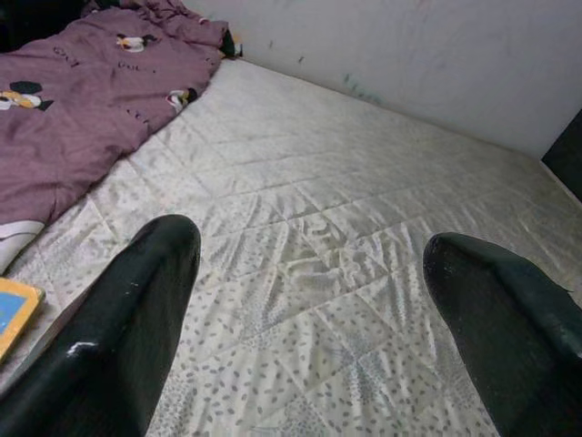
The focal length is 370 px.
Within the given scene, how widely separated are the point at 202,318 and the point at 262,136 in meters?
0.56

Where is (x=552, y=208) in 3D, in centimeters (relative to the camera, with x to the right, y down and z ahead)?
(78.7, -2.7, 111.8)

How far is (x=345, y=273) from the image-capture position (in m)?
0.64

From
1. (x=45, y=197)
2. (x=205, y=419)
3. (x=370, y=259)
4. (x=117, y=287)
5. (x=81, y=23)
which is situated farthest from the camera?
(x=81, y=23)

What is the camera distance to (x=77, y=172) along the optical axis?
604mm

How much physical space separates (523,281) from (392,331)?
53.4 centimetres

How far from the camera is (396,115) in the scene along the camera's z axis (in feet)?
4.47

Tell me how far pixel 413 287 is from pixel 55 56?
96.3 centimetres

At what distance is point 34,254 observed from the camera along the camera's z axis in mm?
503

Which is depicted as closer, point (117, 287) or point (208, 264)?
point (117, 287)

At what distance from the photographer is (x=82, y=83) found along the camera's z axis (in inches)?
32.81

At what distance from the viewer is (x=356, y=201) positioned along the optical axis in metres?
0.83

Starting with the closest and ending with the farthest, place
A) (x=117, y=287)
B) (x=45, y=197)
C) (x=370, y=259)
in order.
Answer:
1. (x=117, y=287)
2. (x=45, y=197)
3. (x=370, y=259)

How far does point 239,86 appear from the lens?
1.14m

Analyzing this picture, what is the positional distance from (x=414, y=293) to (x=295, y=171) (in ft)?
1.23

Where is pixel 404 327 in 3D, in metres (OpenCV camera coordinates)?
(0.174, 0.171, 0.581)

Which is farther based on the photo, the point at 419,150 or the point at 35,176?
the point at 419,150

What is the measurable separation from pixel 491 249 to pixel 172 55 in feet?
3.82

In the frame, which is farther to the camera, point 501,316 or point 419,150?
point 419,150

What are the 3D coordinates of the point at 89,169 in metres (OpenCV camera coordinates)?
(-0.342, -0.081, 0.621)

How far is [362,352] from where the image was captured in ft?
1.71

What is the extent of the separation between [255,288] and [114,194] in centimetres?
29.7

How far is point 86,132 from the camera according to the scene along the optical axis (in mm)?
688
